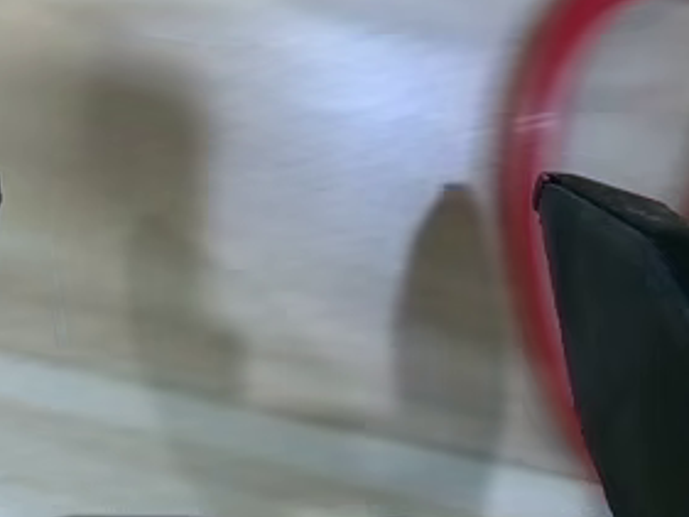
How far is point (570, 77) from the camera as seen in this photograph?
0.511 feet

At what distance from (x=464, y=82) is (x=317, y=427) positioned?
0.06 m

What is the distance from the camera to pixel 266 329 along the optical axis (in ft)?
0.50

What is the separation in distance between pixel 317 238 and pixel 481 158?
2.9cm

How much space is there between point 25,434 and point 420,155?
7.5 cm

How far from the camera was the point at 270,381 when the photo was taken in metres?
0.15

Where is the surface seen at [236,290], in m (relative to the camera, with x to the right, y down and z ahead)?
(-0.017, 0.005, 0.152)

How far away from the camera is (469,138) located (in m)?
0.15

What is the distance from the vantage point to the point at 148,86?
5.84 inches

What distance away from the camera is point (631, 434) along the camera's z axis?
0.344ft

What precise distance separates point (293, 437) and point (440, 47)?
65mm

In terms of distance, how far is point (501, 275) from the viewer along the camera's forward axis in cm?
15.6

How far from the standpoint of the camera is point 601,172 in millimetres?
158

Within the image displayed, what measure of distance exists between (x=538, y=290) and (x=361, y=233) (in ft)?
0.09

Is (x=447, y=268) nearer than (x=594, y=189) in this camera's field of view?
No

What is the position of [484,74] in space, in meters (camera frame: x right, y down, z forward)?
(0.022, -0.029, 0.154)

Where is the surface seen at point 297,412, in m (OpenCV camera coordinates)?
(-0.008, 0.024, 0.154)

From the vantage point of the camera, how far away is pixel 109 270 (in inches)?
5.88

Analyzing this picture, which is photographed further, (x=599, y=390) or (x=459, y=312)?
(x=459, y=312)
